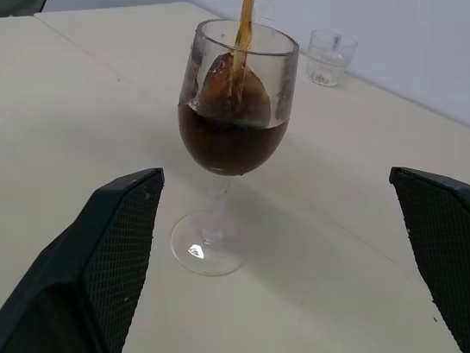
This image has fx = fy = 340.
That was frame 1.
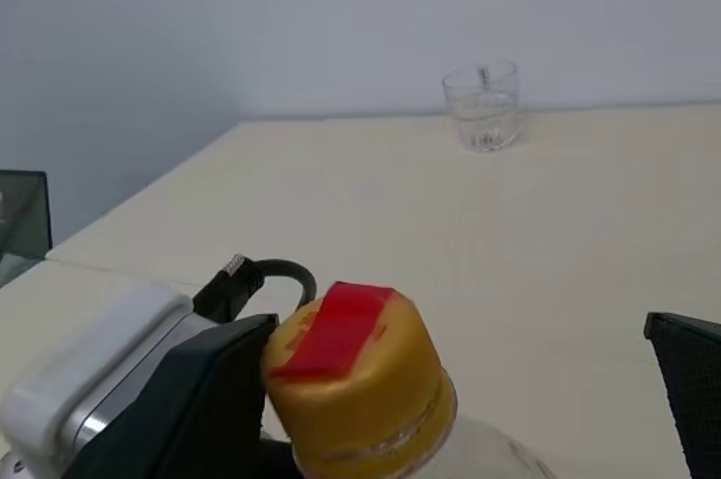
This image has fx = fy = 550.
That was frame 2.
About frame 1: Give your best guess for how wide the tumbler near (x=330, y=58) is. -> about 7.2 centimeters
